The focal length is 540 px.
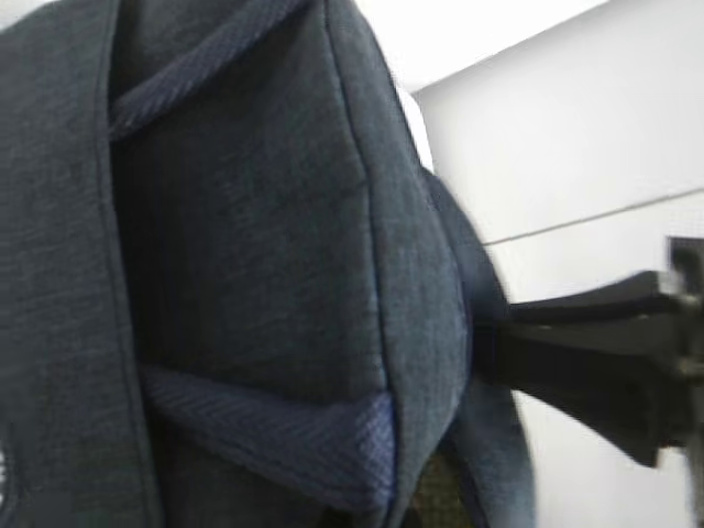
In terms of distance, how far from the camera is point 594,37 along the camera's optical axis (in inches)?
25.59

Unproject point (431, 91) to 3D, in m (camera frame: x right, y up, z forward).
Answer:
(0.112, 0.216, 0.760)

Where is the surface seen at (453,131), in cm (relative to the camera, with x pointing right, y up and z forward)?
(14.0, 15.8, 74.5)

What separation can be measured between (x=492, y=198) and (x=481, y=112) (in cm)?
11.7

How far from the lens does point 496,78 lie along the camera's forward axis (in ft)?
2.342

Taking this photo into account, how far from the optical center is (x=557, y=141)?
674mm

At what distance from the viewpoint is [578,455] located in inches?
25.99

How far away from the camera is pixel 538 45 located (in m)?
0.684

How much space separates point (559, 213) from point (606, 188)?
0.195ft

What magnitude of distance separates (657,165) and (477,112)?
8.88 inches

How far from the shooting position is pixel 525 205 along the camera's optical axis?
69.3cm

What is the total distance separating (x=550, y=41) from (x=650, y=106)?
0.144 m

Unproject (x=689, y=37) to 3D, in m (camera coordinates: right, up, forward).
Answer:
(0.371, 0.229, 0.600)

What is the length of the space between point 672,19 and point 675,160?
0.515ft

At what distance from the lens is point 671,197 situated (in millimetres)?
611

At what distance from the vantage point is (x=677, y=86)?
607mm

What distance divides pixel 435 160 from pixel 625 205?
0.247m

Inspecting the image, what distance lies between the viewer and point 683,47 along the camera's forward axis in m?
0.603
